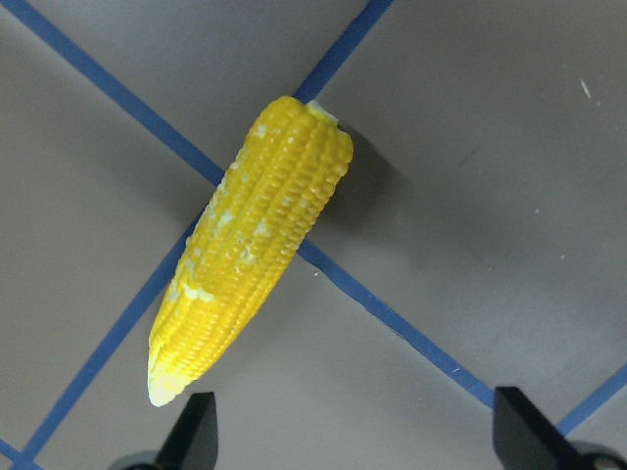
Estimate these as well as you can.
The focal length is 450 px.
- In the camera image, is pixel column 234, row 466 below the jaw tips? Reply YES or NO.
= YES
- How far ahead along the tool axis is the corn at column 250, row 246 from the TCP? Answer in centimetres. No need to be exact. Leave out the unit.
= 5
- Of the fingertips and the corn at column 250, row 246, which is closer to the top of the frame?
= the corn at column 250, row 246
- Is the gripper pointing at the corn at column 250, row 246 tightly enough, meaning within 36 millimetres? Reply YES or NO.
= NO
